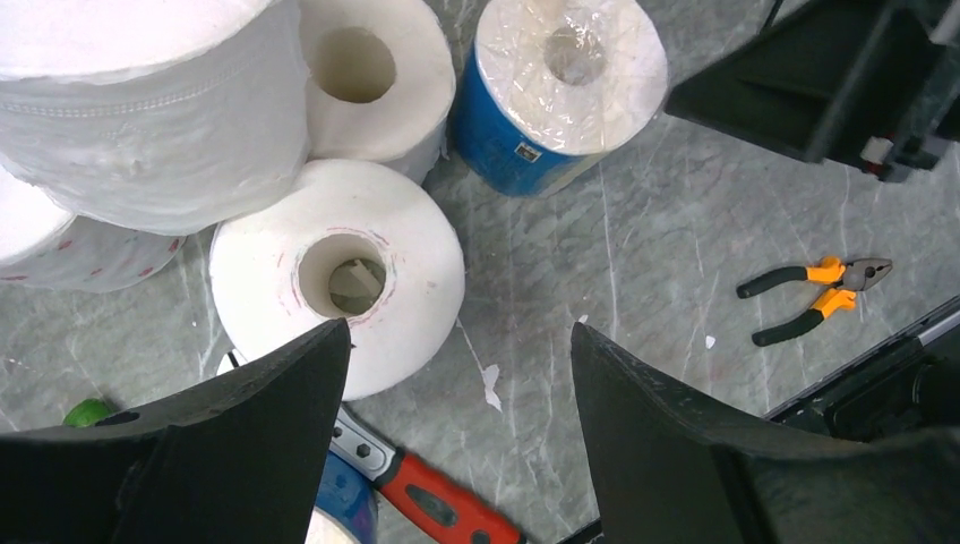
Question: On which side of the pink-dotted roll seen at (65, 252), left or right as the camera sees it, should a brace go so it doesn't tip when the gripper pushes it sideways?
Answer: left

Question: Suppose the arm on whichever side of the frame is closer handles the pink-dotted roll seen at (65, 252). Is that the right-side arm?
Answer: no

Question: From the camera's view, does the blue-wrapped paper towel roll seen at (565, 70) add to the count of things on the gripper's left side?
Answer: no

